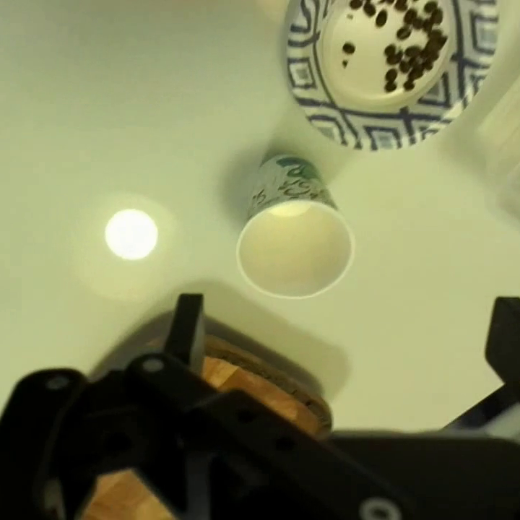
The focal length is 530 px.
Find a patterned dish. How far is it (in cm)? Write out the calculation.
Location: (386, 133)
Edge pixels: (287, 75), (485, 75)
Size in pixels = 485 - 287 = 198 px
True size ≈ 14.7 cm
Distance = focal length × true size / size in pixels = 530 × 14.7 / 198 = 39.3 cm
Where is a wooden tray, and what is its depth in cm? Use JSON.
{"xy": [252, 377], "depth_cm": 57.3}
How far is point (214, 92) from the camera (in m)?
0.44
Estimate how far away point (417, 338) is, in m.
0.60
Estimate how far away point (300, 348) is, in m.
0.61
